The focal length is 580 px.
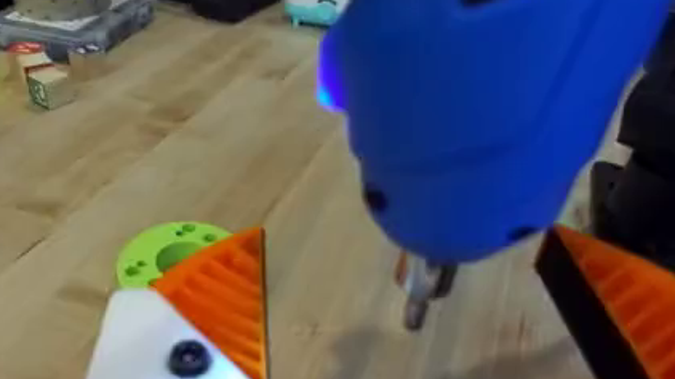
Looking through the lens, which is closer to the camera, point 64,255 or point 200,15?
point 64,255

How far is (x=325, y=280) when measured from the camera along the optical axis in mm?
413

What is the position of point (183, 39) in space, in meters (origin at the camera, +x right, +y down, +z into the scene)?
(-0.201, -0.196, 0.751)

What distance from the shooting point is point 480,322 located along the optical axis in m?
0.401

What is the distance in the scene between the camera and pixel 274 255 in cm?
42.5

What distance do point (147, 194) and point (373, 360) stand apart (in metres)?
0.231

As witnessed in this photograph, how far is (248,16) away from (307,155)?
1.246 feet

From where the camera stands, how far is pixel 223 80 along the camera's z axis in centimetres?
66.1

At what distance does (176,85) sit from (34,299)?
0.340 meters

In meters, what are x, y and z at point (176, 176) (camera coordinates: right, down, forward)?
(-0.139, -0.011, 0.492)

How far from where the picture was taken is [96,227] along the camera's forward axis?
42.2 cm

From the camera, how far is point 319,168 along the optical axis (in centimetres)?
53.2

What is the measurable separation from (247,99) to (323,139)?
0.362ft

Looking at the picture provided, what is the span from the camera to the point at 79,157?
49.6 centimetres

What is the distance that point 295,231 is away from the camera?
17.89 inches

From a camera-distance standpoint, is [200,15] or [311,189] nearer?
[311,189]

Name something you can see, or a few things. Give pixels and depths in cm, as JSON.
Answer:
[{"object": "lime-green disc", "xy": [160, 251], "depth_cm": 38.5}]

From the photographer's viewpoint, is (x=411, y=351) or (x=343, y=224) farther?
(x=343, y=224)
